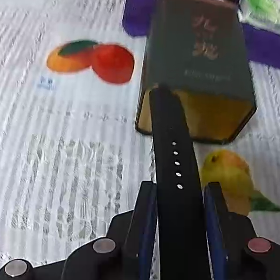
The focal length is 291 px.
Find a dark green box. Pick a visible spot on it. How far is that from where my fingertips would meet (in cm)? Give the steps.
Where the fingertips would meet: at (179, 192), depth ~ 13.1 cm
Dark green box: at (195, 68), depth ~ 19.4 cm
Forward = object depth - fingertip depth = 19.4 - 13.1 = 6.3 cm
Right of the fingertips ~ 1.1 cm
Down from the fingertips ~ -6.8 cm
Straight-line distance = sqrt(forward**2 + right**2 + down**2) = sqrt(6.3**2 + 1.1**2 + (-6.8)**2) = 9.3 cm
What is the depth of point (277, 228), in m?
0.205
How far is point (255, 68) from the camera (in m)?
0.305
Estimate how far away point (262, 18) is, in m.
0.328
